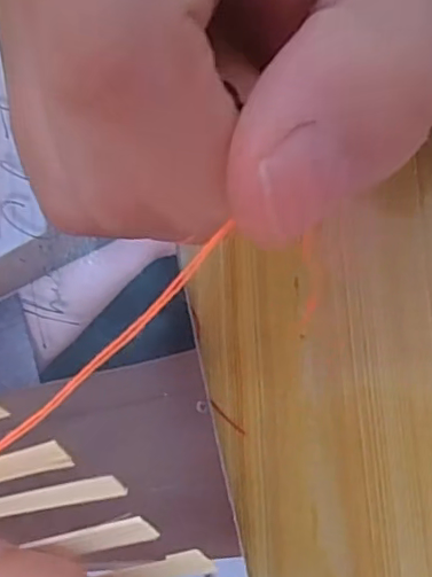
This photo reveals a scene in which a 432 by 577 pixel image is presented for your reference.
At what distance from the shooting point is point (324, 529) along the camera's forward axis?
0.212 m

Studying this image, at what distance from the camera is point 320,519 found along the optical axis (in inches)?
8.40

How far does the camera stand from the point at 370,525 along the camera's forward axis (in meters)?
0.214

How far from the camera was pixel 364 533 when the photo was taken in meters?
0.213

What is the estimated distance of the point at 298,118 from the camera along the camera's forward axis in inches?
3.32

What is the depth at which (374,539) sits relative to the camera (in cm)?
21.2

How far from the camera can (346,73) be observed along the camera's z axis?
0.088 meters

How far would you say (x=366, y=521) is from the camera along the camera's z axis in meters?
0.214

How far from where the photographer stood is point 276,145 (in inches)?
3.24
